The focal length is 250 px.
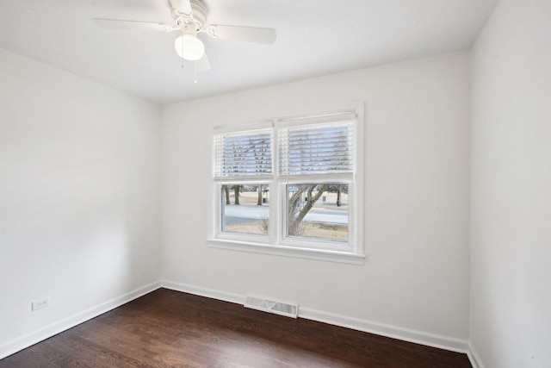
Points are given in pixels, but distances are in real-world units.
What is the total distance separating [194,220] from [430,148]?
9.05 feet

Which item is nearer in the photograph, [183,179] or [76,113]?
[76,113]

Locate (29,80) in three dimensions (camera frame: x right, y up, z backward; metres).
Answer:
(-2.17, 0.91, -2.21)

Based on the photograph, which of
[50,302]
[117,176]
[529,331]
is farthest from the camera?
[117,176]

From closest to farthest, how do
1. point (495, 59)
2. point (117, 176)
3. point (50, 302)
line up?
point (495, 59)
point (50, 302)
point (117, 176)

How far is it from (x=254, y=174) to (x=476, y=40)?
2311 mm

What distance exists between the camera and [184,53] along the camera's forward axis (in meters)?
1.55

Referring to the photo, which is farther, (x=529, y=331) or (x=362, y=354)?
(x=362, y=354)

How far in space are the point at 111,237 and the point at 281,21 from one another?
2.85 meters

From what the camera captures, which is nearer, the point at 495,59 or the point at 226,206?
the point at 495,59

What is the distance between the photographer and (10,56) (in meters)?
2.10

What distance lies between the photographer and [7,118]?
2.08 metres

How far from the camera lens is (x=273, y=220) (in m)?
2.87

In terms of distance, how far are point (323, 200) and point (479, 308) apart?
1500mm

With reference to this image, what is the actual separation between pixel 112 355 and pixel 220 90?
9.09 ft

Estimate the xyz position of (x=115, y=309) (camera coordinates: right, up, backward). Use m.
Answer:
(-1.81, -1.42, -2.83)

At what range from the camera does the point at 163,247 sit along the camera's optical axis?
3.48 metres

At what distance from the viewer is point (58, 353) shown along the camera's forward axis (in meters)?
2.07

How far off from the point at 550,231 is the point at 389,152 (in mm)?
1342

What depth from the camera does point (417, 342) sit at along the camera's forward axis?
2186mm

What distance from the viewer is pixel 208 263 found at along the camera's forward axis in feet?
10.3

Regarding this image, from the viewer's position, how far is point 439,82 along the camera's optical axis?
2.15m

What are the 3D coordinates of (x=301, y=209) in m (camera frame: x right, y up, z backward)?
(0.29, -0.29, -2.81)
